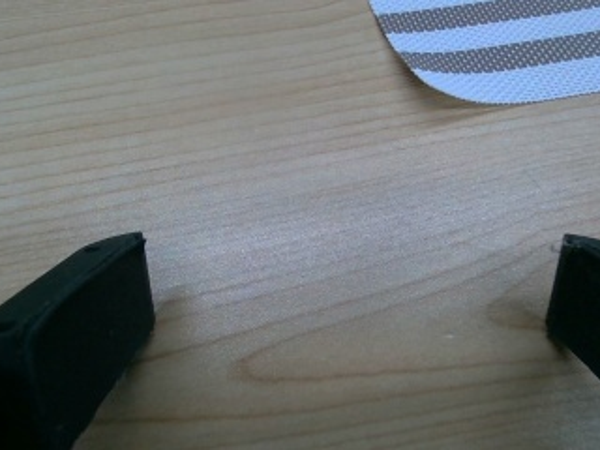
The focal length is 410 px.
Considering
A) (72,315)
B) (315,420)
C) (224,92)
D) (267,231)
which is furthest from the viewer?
(224,92)

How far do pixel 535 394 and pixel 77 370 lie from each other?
0.091 metres

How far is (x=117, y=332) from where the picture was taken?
72 millimetres

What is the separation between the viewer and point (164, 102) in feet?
0.417

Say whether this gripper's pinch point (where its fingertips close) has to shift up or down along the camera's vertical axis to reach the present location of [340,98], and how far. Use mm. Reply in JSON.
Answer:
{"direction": "up", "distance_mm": 47}

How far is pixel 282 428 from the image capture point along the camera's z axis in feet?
0.284

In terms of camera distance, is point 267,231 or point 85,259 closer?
point 85,259

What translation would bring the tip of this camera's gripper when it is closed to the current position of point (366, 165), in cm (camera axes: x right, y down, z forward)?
(0.7, -2.4, 0.2)

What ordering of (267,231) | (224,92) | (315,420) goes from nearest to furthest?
(315,420)
(267,231)
(224,92)

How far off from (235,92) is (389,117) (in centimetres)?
4.9

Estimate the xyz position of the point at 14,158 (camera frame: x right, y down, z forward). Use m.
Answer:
(-0.083, -0.019, 0.119)

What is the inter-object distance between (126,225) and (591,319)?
0.107 m

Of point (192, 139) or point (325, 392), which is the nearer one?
point (325, 392)

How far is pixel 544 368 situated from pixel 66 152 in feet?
0.452

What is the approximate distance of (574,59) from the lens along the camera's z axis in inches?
5.19

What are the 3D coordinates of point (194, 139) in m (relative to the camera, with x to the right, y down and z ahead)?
(-0.031, -0.025, 0.121)

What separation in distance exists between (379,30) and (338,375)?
0.114 metres

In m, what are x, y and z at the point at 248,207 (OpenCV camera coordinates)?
(-0.014, -0.005, 0.111)

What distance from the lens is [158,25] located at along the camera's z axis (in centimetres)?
14.3

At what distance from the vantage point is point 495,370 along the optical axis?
0.298 ft

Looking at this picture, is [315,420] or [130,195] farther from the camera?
[130,195]

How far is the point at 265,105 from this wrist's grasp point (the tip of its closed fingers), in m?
0.051

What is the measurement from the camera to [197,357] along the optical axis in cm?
9.3

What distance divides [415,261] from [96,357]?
0.073 metres

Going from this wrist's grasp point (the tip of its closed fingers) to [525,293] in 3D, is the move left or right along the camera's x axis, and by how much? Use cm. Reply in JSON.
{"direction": "right", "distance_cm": 4.4}

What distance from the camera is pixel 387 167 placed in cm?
11.5

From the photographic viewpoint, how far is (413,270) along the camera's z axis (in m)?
0.102
